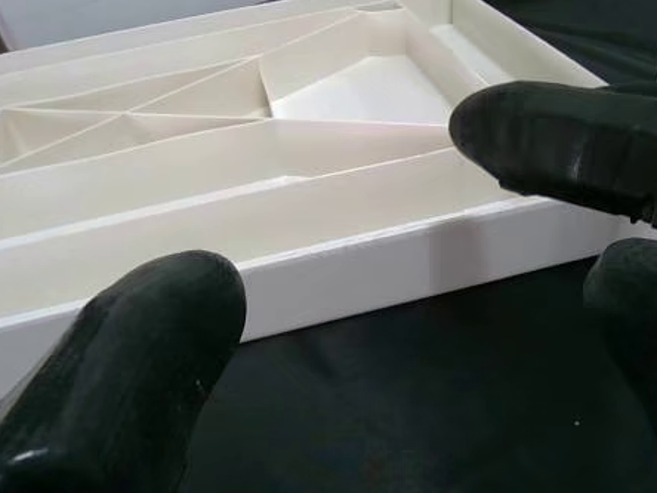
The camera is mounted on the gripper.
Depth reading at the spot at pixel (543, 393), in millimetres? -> Roughly 186 mm.
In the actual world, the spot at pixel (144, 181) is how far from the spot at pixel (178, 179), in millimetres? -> ~15 mm
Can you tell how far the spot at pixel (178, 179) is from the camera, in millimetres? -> 289 mm from the camera.
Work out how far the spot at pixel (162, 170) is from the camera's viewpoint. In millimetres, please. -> The spot at pixel (162, 170) sits about 286 mm away.
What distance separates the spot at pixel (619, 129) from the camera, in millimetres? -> Somewhere near 115 mm.
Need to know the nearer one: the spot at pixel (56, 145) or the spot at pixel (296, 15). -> The spot at pixel (56, 145), I think.
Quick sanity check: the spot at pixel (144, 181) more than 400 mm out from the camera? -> no
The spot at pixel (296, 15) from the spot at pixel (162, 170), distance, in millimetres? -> Roughly 211 mm in a straight line.
